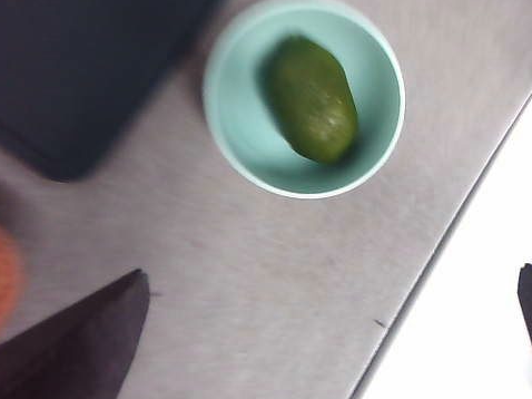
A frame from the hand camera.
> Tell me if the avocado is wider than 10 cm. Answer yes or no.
no
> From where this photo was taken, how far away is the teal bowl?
34 cm
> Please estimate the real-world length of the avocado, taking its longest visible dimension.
9 cm
